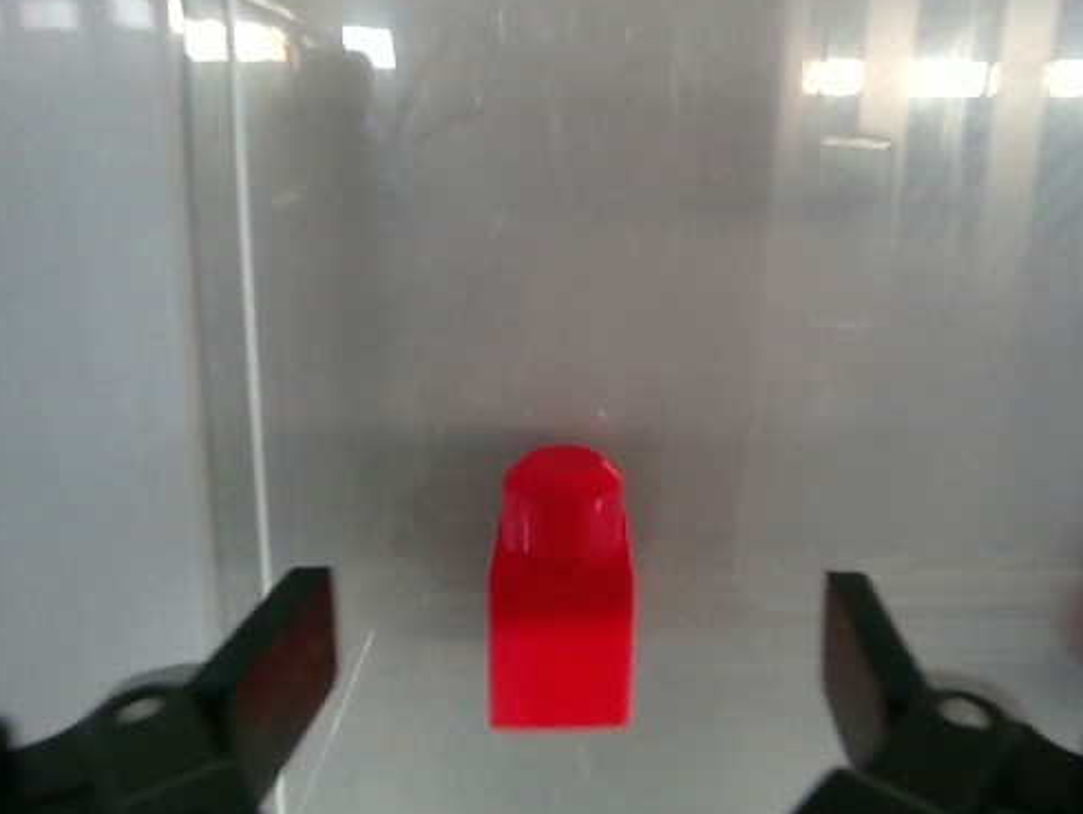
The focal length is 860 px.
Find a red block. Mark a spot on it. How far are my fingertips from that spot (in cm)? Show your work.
Where the fingertips would meet: pixel (578, 625), depth ≈ 16.4 cm
Red block: pixel (562, 589), depth ≈ 17.8 cm
Ahead = object depth − fingertip depth = 17.8 − 16.4 = 1.4 cm
Right of the fingertips ≈ -0.4 cm
Down from the fingertips ≈ -0.2 cm
Distance = √(ahead² + right² + down²) = √(1.4² + (-0.4)² + (-0.2)²) = 1.5 cm
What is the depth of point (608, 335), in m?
0.20
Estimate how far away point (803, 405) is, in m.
0.21
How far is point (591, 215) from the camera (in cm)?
19.7
